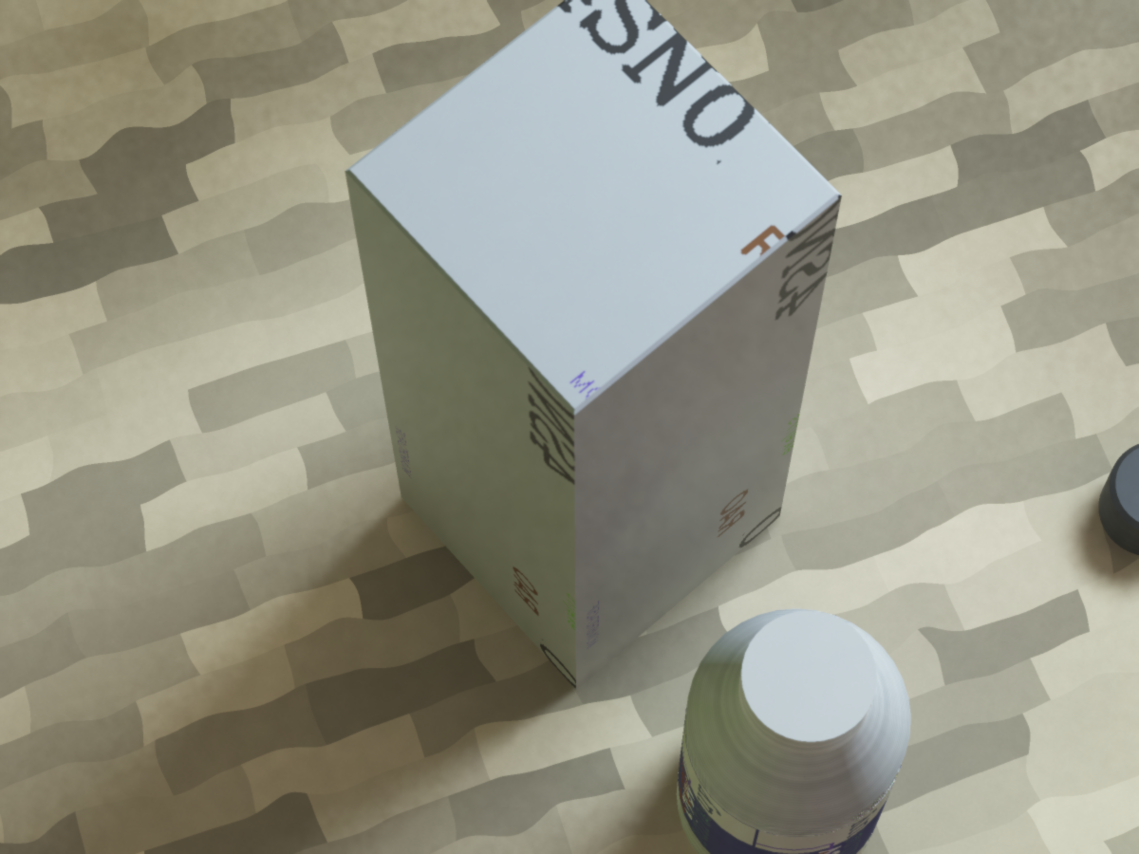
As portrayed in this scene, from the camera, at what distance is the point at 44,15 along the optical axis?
0.845 metres

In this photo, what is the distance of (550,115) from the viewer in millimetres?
608

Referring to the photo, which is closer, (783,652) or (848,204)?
(783,652)

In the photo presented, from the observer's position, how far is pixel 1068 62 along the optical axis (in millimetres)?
839

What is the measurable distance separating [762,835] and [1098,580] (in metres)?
0.140

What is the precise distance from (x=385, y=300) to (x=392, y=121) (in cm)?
19.0

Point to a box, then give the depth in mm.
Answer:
(592, 321), 592 mm

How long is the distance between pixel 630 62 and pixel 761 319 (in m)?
0.062

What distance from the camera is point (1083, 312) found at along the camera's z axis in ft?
2.665

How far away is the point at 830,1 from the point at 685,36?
1.69 inches

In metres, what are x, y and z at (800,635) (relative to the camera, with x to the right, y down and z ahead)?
(0.051, 0.046, 0.664)

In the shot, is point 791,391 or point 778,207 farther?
point 791,391

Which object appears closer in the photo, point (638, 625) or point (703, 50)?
point (638, 625)

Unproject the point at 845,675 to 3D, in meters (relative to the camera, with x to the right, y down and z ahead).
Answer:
(0.061, 0.055, 0.660)

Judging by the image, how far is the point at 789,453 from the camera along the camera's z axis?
0.742 meters

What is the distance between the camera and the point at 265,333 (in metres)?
0.811

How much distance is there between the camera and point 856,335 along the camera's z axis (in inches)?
31.89

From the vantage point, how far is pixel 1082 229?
821 millimetres
